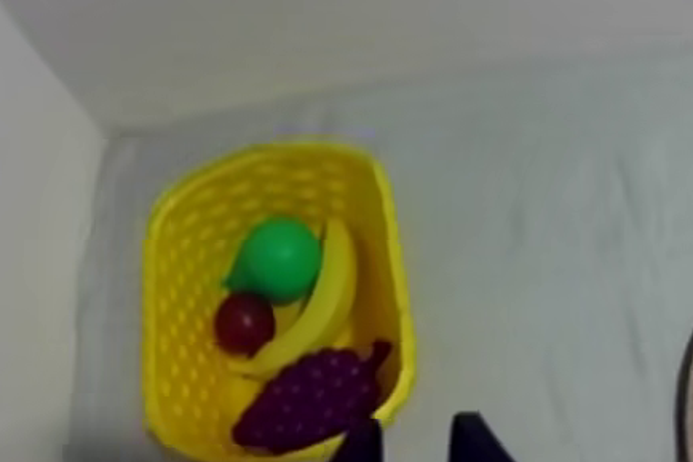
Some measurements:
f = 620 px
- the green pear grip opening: 2.6 inches.
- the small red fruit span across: 1.9 inches.
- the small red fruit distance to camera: 18.5 inches.
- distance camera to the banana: 18.8 inches.
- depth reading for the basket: 18.2 inches.
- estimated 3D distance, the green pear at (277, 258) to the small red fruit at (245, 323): 2.3 inches.
